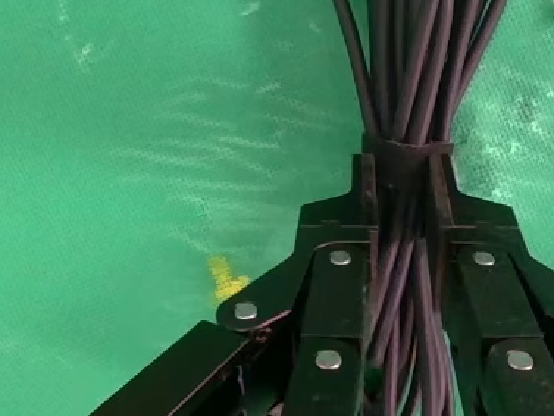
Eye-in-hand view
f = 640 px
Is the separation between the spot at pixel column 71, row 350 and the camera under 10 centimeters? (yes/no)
no
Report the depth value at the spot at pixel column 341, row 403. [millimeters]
about 88 millimeters
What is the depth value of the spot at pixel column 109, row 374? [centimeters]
about 20.5 centimeters
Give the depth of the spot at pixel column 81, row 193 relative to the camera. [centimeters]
about 19.4 centimeters
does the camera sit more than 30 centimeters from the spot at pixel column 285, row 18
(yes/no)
no
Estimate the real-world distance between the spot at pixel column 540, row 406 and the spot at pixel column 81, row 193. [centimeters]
about 14.6 centimeters
